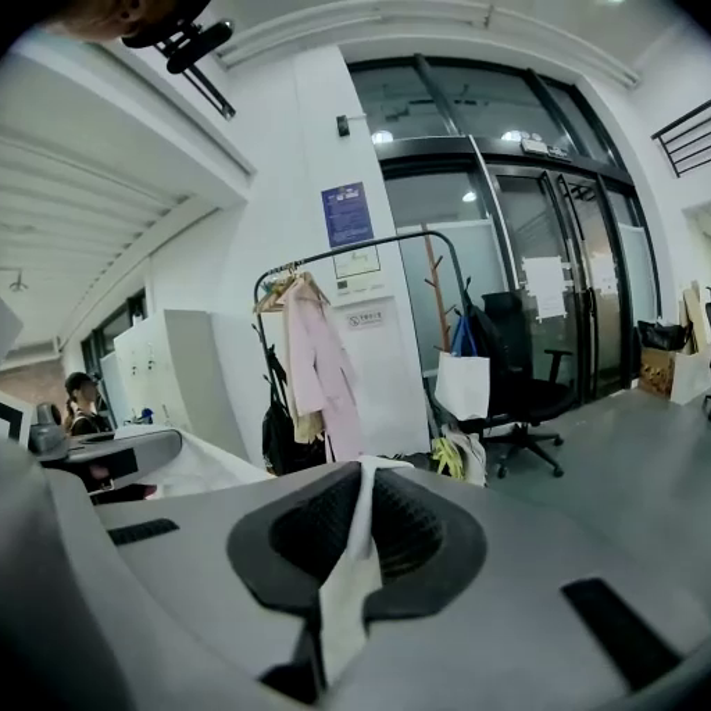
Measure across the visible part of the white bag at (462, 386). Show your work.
Real size ≈ 28.3 cm
Opposite edges: (459, 420), (465, 357)
Apparent size = √((465 - 459)² + (420 - 357)²) = 63 px
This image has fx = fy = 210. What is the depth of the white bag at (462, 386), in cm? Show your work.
Distance = focal length · real size / apparent size = 210 · 28.3 / 63 = 94.3 cm
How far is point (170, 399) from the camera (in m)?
1.17
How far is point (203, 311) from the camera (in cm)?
143.8
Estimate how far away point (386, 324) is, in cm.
142.4
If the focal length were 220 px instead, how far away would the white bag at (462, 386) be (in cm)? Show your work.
Distance = focal length · real size / apparent size = 220 · 28.3 / 63 = 98.8 cm
